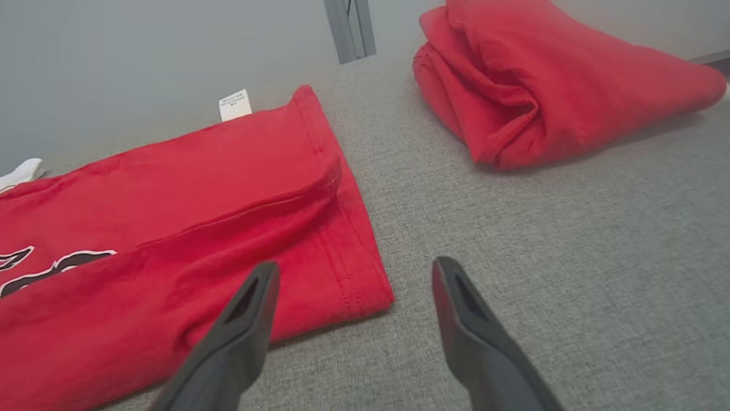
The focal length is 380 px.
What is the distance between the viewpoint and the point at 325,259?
18.2 centimetres

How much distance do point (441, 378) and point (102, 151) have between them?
366 millimetres

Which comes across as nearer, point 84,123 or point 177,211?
point 177,211

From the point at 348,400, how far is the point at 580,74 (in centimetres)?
20.1

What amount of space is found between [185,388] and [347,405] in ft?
0.297

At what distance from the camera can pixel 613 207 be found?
7.37 inches

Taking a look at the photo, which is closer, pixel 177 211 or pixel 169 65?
pixel 177 211

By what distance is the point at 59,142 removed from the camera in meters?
0.659

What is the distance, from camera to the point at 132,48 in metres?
0.606

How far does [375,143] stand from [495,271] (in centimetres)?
12.5

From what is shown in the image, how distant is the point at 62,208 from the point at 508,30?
1.054ft

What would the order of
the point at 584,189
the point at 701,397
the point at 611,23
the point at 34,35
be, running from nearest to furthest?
the point at 701,397 < the point at 584,189 < the point at 34,35 < the point at 611,23

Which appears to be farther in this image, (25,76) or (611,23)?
(611,23)

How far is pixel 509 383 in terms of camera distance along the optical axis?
2.72 inches

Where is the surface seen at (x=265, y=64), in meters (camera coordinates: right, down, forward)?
(-0.170, -0.239, 0.661)

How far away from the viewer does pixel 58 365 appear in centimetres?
15.7

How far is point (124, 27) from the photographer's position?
0.589m

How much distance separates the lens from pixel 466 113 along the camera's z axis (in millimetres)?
229

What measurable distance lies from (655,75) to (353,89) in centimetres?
21.2

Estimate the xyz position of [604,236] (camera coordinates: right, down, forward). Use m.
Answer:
(0.109, 0.014, 0.175)

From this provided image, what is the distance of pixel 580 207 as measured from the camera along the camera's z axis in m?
0.190

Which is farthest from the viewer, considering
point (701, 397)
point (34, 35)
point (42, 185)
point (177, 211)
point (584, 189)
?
point (34, 35)

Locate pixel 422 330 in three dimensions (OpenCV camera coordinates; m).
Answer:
(0.024, 0.052, 0.155)
